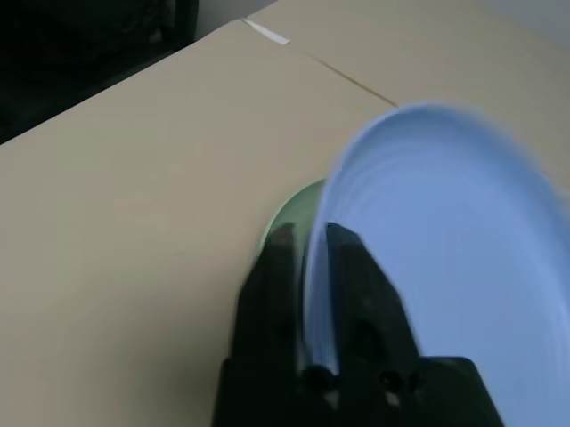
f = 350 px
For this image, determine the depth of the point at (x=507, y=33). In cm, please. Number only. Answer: 66.9
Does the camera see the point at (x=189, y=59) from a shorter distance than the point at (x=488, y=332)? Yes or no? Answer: no
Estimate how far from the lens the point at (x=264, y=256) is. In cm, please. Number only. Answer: 9.7
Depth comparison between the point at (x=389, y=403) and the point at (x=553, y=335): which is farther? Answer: point at (x=553, y=335)
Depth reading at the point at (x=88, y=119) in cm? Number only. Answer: 24.5
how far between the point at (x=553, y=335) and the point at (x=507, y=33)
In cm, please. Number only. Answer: 70.3
